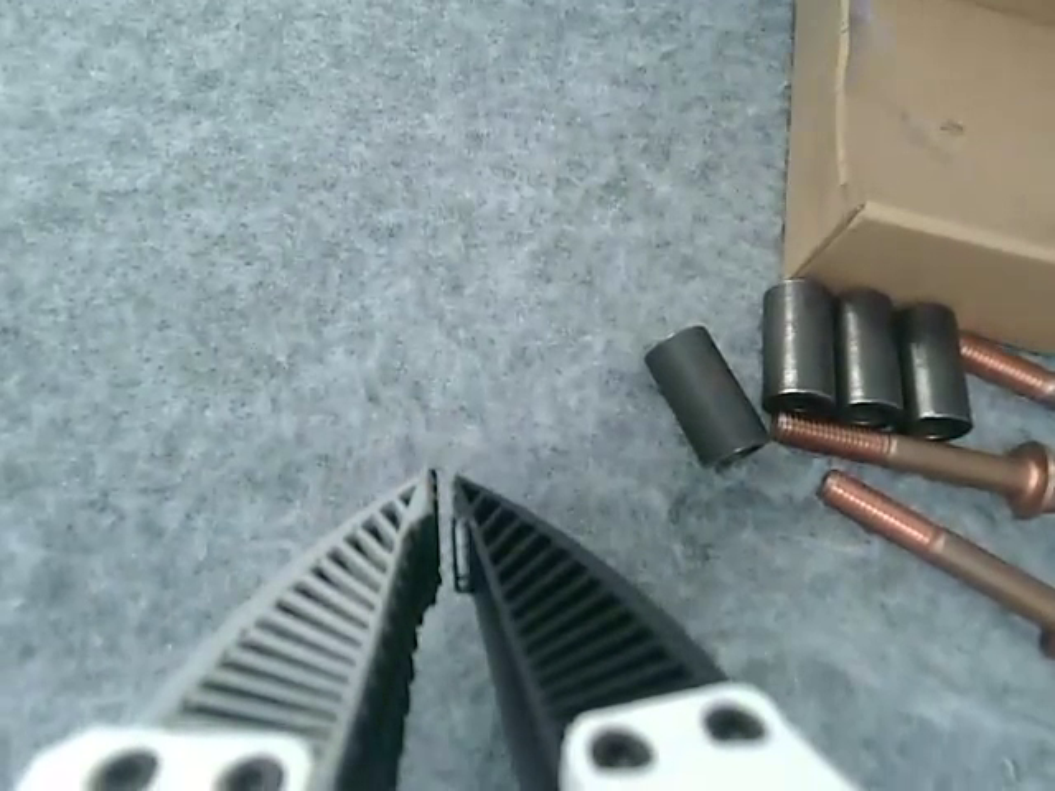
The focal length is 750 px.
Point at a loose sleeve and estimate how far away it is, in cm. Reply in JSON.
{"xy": [704, 393], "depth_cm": 17.1}
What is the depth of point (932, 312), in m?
0.195
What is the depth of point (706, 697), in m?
0.080
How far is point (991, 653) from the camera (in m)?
0.179
